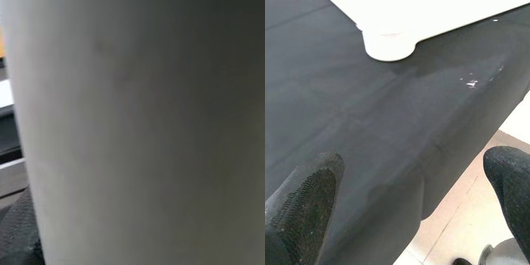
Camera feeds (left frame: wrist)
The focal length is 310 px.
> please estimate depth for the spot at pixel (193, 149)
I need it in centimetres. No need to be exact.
Approx. 4 cm.
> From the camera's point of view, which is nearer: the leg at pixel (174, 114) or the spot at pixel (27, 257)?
The leg at pixel (174, 114).
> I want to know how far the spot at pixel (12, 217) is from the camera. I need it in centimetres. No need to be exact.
Approx. 7 cm.
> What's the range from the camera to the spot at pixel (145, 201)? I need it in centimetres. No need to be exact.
Approx. 5 cm.
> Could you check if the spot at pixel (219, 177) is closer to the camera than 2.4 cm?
No.
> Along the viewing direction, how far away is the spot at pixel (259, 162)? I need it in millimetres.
Approx. 45 mm.
